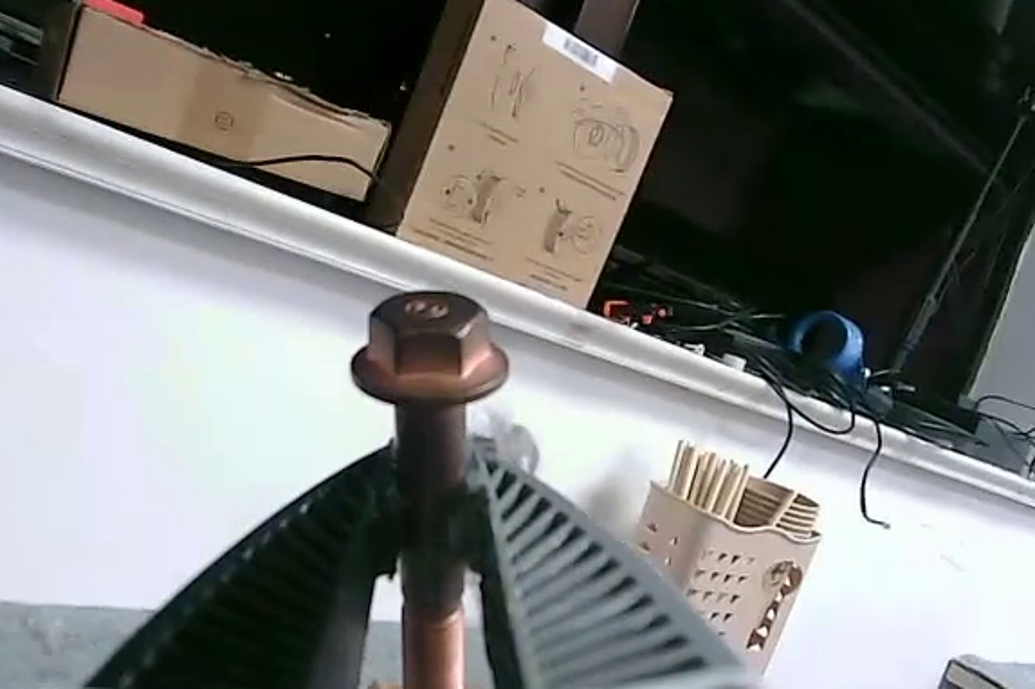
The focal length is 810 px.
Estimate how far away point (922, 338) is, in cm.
95.9
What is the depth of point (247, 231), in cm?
44.8
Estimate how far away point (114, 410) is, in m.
0.458
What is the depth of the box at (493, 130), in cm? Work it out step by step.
Real size ~ 18.2 cm
Edges: (411, 98), (636, 187)
Size in pixels = sqrt((636 - 411)**2 + (187 - 98)**2) = 242 px
Depth = focal length * real size / size in pixels = 810 * 18.2 / 242 = 60.9 cm
